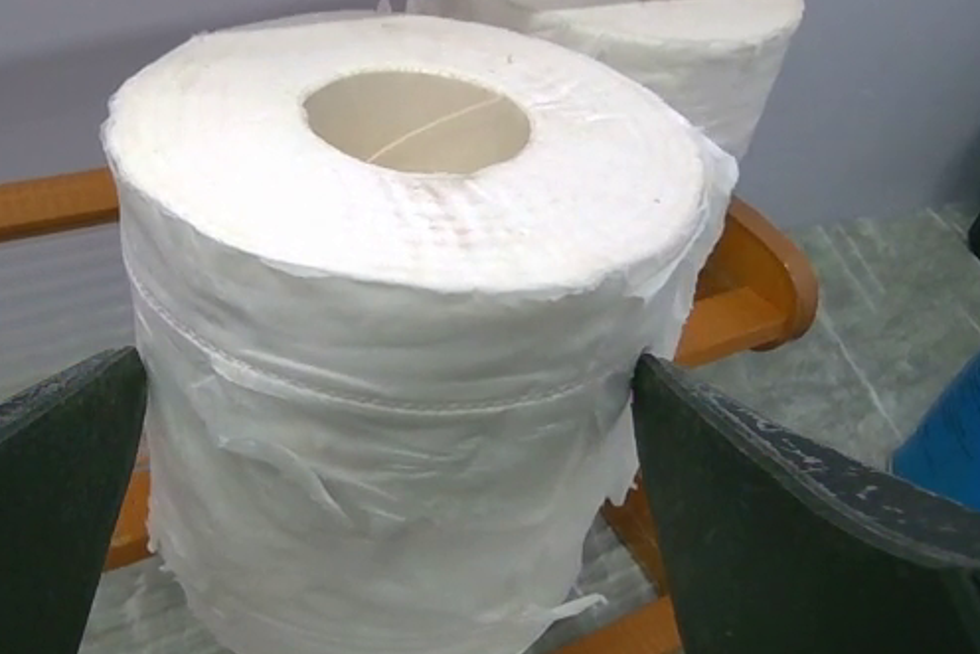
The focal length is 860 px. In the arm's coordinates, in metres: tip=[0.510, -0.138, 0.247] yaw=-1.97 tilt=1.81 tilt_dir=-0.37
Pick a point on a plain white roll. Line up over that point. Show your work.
Plain white roll: pixel (423, 202)
Going straight down, the gripper lands at: (383, 372)
Gap right in the picture ~ 0.001 m
Gap up in the picture ~ -0.005 m, after correcting for the viewing angle (in raw pixels, the point is above the landing spot)
Picture right, in the arm's axes = (cos(yaw), sin(yaw)) = (cos(-1.97), sin(-1.97)) = (-0.389, -0.921)
Picture up, in the arm's axes = (-sin(yaw), cos(yaw)) = (0.921, -0.389)
Move = gap right * picture right + gap up * picture up = 0.001 * (-0.389, -0.921) + (-0.005) * (0.921, -0.389) = (-0.005, 0.001) m
New position = tip + move = (0.510, -0.138) + (-0.005, 0.001) = (0.505, -0.137) m
Distance to move = sqrt((-0.005)**2 + 0.001**2) = 0.005 m
Lined up already (within 0.02 m)? 0.005 < 0.02, so yes
